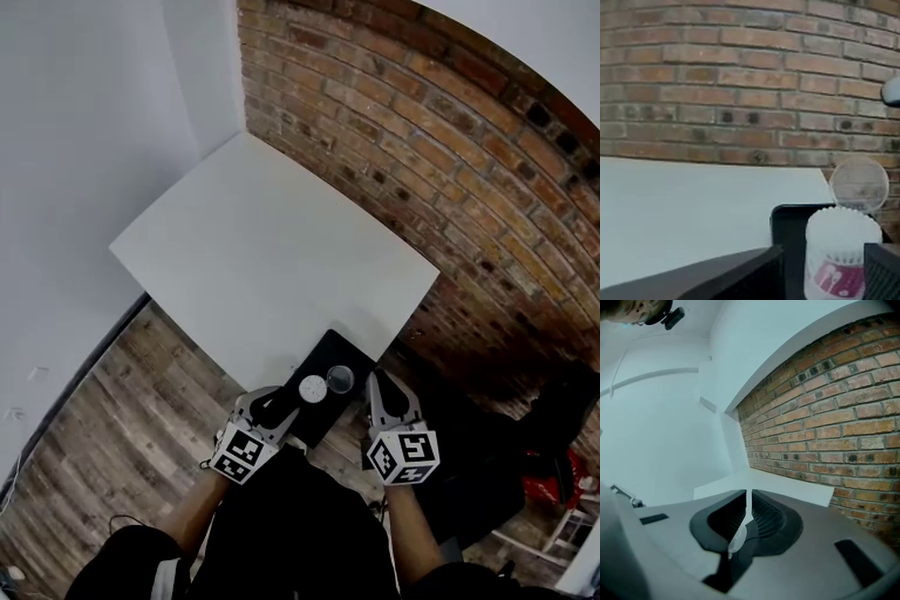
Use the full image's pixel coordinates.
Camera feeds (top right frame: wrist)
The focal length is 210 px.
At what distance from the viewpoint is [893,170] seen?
61.3 centimetres

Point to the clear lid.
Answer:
(862, 185)

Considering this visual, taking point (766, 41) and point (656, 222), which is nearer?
point (656, 222)

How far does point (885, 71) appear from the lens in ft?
1.76

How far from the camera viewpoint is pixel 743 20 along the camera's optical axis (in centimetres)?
56.6

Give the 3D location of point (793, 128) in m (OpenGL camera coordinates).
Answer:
(0.129, 0.065, -0.624)

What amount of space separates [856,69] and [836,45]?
98 millimetres

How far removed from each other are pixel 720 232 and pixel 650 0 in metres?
0.69

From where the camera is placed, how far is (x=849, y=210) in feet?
0.49

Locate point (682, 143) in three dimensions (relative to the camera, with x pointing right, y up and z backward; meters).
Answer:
(-0.210, 0.019, -0.680)

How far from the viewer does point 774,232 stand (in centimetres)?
25.6

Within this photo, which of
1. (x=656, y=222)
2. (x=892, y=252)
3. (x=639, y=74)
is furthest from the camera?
(x=639, y=74)

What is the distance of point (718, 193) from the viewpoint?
0.50 metres

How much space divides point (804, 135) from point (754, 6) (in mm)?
414

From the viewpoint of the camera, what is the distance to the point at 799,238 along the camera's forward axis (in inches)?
9.27

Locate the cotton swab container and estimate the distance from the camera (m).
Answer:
(840, 263), 0.121 m

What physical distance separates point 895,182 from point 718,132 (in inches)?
24.81

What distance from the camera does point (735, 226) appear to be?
37.5cm

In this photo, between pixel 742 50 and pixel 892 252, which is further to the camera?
pixel 742 50
